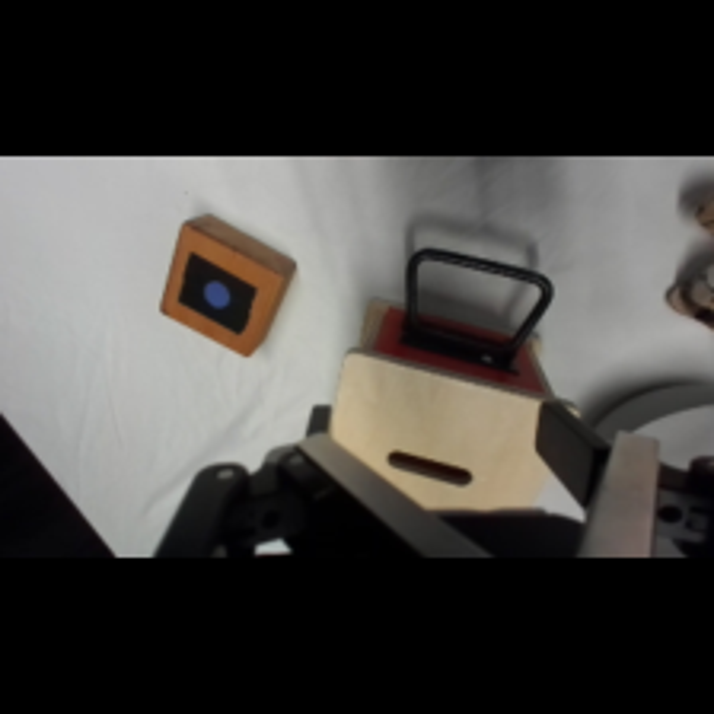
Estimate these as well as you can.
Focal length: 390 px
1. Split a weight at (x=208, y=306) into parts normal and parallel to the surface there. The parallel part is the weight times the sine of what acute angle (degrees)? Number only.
0
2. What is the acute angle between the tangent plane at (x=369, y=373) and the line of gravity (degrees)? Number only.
89
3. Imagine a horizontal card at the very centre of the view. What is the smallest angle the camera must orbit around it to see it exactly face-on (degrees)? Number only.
28
